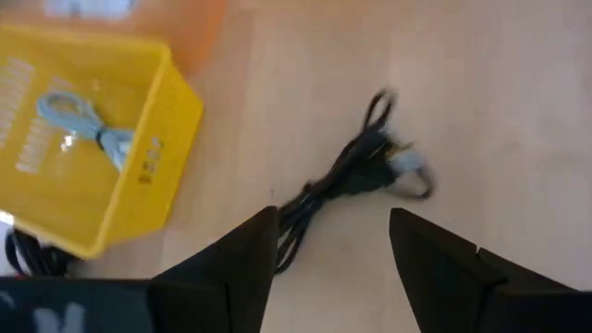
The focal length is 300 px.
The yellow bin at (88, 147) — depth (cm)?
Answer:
22.0 centimetres
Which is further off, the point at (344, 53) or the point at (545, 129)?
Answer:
The point at (344, 53)
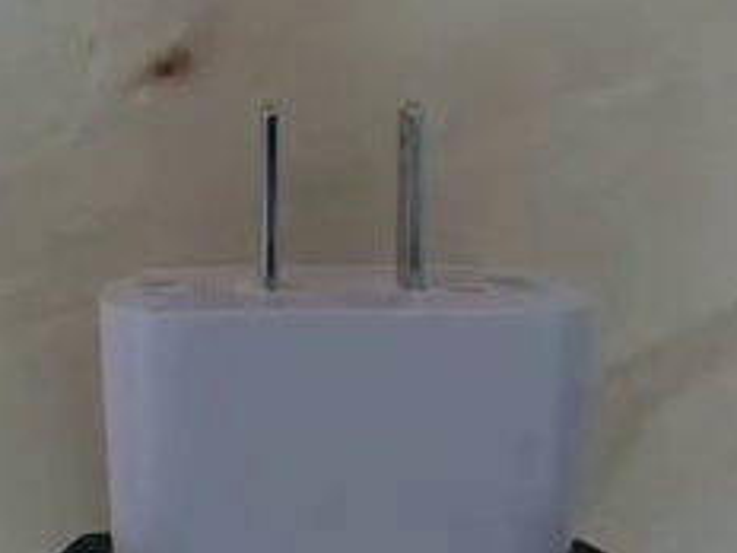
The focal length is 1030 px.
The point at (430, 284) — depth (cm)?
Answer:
9.0 centimetres
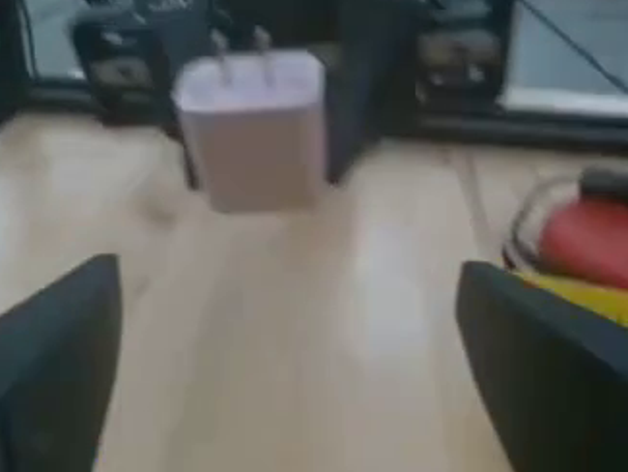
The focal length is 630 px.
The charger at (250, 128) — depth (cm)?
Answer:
18.3 centimetres
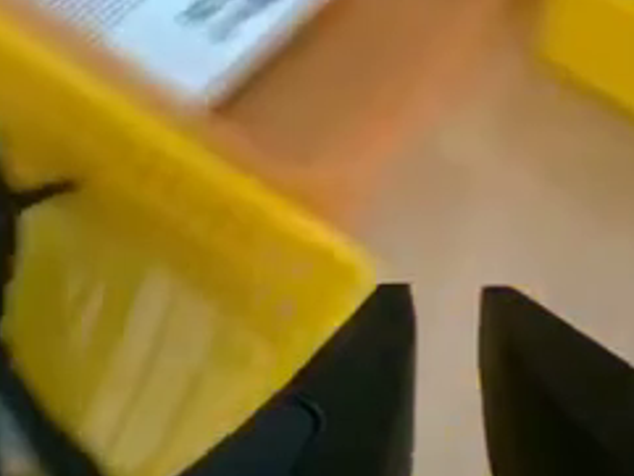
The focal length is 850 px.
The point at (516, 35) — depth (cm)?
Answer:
26.5 centimetres
